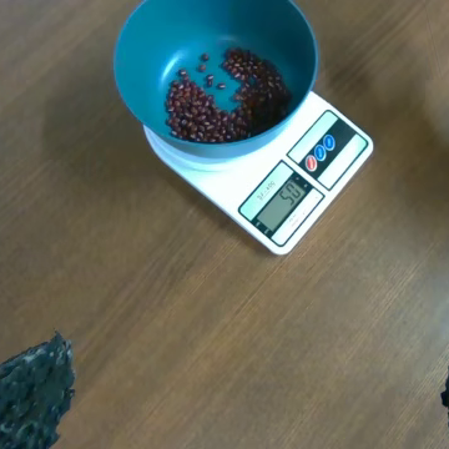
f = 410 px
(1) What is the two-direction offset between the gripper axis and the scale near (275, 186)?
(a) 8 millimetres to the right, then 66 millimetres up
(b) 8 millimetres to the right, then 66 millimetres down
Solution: b
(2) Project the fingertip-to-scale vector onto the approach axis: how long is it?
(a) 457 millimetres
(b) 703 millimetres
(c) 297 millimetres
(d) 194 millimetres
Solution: c
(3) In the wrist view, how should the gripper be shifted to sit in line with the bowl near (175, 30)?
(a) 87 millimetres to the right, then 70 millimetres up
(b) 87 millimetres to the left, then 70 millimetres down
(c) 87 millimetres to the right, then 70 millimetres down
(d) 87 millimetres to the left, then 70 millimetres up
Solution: d
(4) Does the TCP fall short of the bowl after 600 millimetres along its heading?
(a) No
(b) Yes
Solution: a
